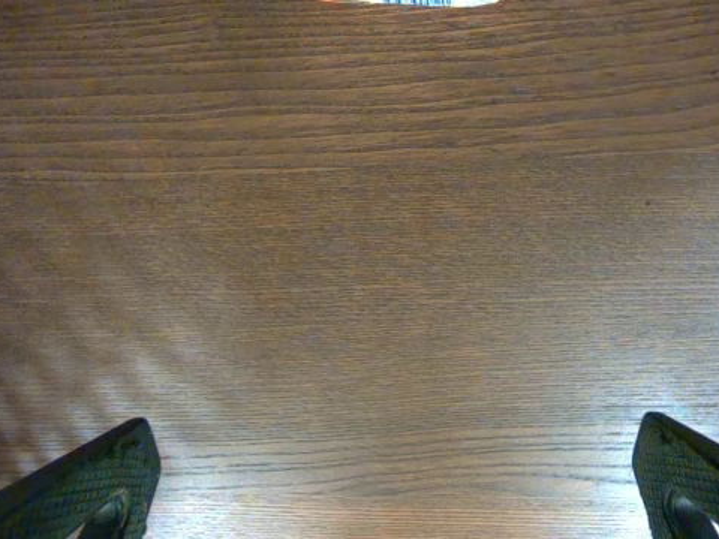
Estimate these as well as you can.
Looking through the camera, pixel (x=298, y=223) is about 21.6 cm away.
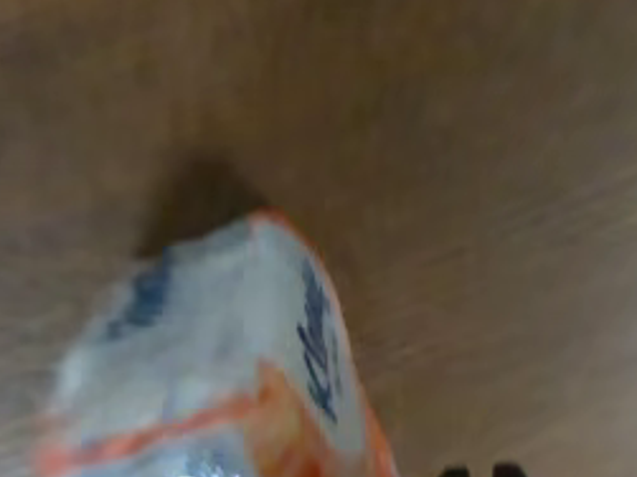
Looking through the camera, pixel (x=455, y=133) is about 12.0 cm away.
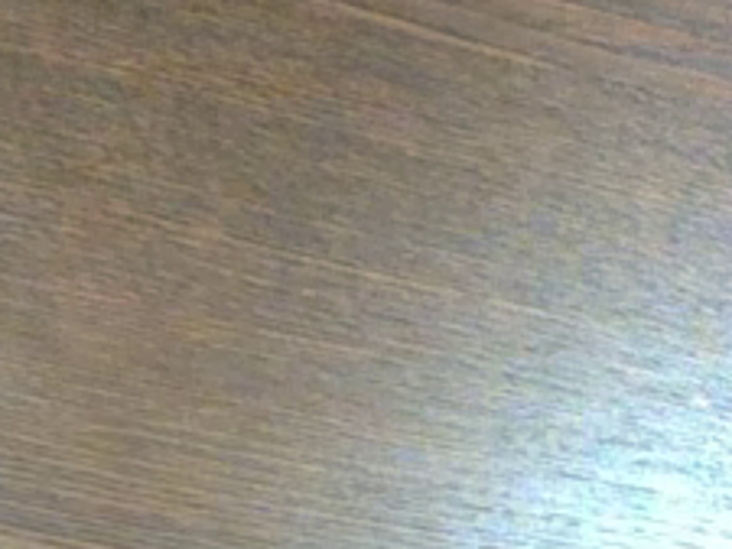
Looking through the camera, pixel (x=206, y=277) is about 23.3 cm away.
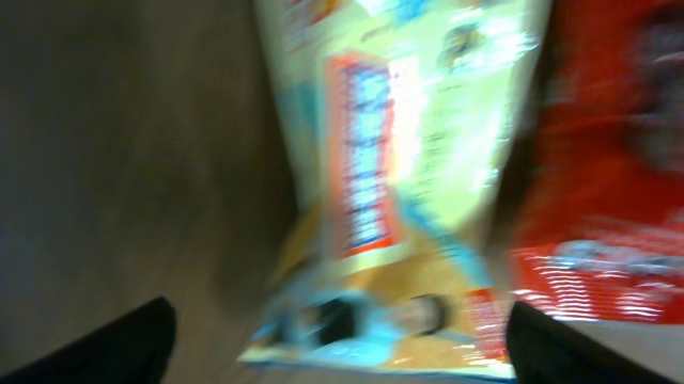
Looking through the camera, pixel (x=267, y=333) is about 16.1 cm away.
